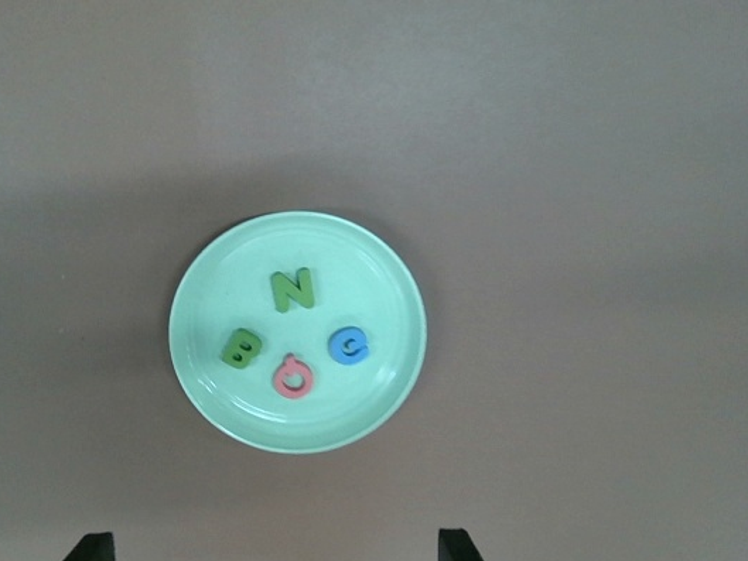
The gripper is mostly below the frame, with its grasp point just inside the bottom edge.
how far is the small green letter at (286,290) away from the gripper tips
~28.0 cm

